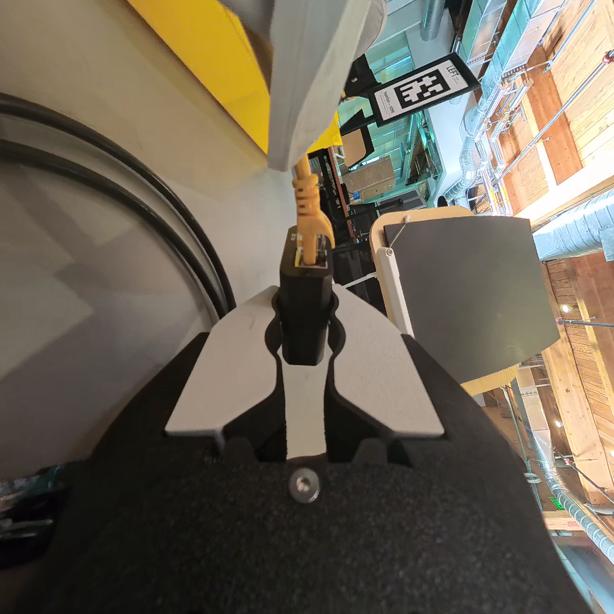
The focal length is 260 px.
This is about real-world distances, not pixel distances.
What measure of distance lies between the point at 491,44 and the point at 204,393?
19.308 feet

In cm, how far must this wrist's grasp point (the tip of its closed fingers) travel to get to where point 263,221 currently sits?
18.3

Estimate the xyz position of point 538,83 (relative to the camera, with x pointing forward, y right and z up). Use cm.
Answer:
(333.2, 299.3, 289.4)

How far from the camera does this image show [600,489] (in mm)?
3684

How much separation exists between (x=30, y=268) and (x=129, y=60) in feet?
0.488

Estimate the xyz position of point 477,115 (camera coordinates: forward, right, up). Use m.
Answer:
(4.014, 2.654, 2.982)

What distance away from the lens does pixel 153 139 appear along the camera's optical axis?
15.4 cm

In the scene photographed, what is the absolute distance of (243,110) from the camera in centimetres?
26.6

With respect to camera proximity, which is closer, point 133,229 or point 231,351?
point 231,351

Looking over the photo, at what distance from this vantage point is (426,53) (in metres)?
4.808

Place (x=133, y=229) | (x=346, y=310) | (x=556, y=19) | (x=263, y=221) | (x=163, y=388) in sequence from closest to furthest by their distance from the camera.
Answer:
(x=163, y=388) < (x=346, y=310) < (x=133, y=229) < (x=263, y=221) < (x=556, y=19)

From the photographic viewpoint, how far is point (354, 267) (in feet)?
6.016

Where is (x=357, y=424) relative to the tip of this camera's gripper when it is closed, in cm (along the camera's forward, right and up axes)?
(-7.6, 1.4, -4.1)

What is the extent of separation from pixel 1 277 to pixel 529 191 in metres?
5.915

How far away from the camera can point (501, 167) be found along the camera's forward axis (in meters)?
4.142

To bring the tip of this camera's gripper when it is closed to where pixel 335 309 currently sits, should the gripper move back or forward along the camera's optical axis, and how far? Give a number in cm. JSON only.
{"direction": "back", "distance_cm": 3.7}

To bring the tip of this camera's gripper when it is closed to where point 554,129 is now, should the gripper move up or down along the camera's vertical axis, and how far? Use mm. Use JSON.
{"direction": "up", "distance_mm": 2255}

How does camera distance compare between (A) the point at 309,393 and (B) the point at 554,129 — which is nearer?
(A) the point at 309,393

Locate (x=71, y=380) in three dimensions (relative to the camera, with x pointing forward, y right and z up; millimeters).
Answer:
(87, -80, -25)

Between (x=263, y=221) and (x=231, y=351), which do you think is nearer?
(x=231, y=351)

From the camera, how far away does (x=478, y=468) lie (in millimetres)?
56

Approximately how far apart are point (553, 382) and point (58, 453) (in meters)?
6.037

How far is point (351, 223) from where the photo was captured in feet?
7.616

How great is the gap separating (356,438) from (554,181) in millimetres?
4797

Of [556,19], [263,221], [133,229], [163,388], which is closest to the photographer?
[163,388]

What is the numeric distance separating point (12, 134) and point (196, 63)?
177 millimetres

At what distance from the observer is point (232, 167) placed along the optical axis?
25.2 cm
